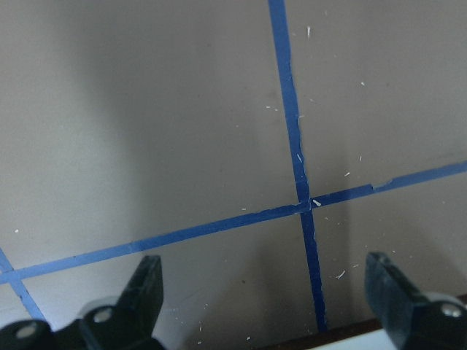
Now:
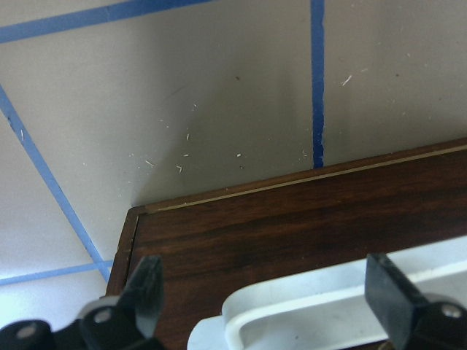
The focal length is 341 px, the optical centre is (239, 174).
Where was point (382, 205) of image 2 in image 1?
out of view
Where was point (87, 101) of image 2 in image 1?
hidden
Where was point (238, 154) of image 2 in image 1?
[248, 338]
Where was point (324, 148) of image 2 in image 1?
[328, 326]
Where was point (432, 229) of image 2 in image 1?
out of view
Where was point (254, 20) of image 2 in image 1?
[255, 241]
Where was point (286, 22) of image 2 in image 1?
[282, 240]
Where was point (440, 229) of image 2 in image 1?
out of view
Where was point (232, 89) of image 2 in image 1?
[239, 290]
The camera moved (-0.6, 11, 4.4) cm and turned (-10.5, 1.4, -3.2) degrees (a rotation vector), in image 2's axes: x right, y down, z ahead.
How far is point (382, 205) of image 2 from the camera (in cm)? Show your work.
In image 1: out of view, so can't triangulate
Depth ~ 26.4 cm
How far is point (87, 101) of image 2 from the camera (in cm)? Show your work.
In image 1: hidden, so can't triangulate
Depth ~ 26.0 cm
